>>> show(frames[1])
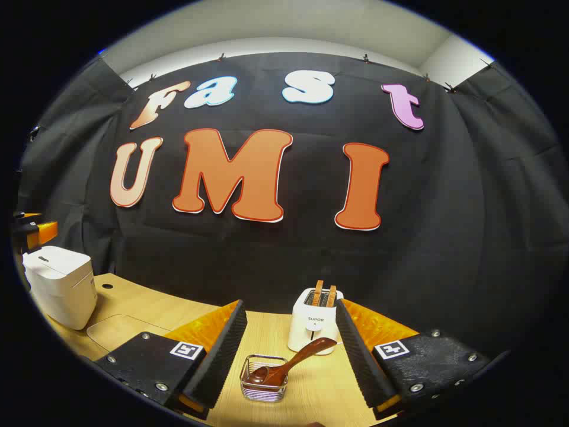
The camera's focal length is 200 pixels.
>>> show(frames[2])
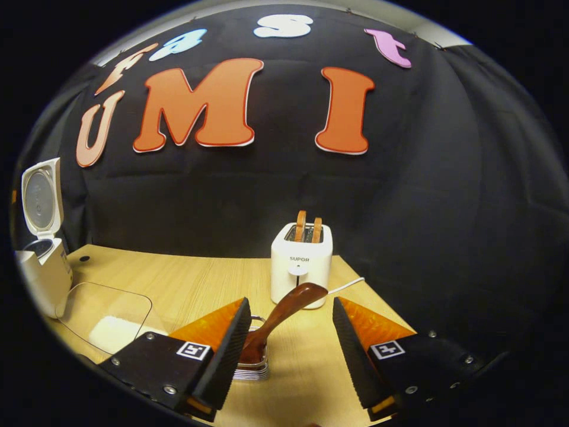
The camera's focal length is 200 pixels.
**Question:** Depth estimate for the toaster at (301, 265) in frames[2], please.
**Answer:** about 32.4 centimeters

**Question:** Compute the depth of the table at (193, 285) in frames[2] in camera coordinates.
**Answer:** about 42.1 centimeters

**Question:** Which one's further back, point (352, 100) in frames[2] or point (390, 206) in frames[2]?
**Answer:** point (390, 206) in frames[2]

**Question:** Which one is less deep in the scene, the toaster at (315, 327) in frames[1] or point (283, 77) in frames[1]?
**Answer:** the toaster at (315, 327) in frames[1]

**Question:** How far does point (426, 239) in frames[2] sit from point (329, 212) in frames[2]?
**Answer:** about 32.4 centimeters

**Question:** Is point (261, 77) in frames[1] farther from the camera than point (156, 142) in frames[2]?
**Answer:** yes

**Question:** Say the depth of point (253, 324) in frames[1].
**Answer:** about 49.5 centimeters

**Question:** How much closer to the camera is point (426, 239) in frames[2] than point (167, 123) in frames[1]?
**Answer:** 9.9 centimeters

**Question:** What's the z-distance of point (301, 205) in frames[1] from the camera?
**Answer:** about 53.4 centimeters

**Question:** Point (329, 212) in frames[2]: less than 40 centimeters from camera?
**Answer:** no

